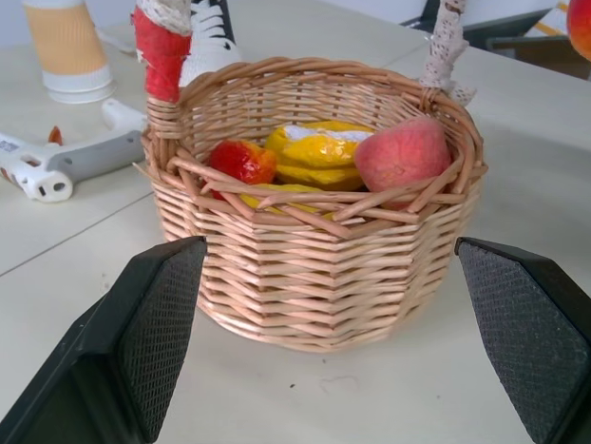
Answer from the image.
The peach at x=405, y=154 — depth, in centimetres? 22.7 cm from the camera.
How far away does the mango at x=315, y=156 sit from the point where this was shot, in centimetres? The camera is 27.8 cm from the mango at x=315, y=156.
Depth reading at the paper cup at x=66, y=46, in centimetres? Approximately 39.2 cm.
